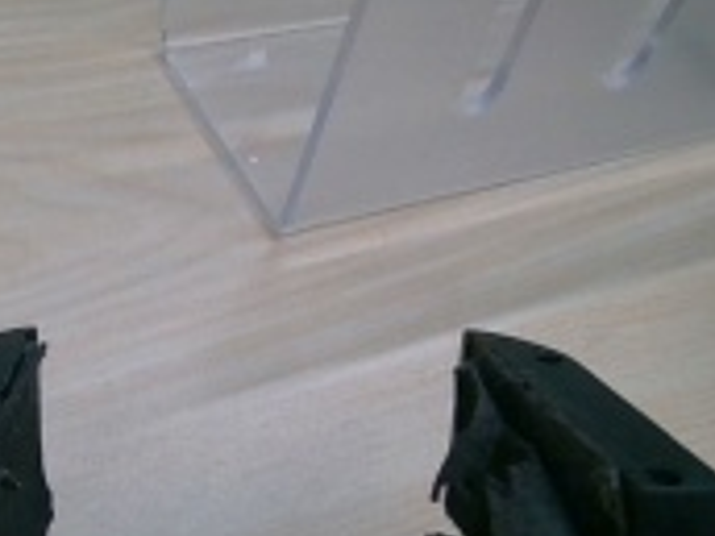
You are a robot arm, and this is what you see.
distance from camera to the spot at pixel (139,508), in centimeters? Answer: Roughly 14.5 cm.
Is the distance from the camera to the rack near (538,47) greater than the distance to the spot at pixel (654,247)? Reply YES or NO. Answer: NO.
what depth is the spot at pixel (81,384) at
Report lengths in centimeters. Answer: Roughly 15.7 cm.
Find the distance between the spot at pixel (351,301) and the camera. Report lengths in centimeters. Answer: Roughly 19.1 cm.
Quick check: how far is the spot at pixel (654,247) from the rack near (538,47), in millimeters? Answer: Roughly 67 mm.
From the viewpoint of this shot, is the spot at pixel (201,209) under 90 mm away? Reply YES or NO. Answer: NO.
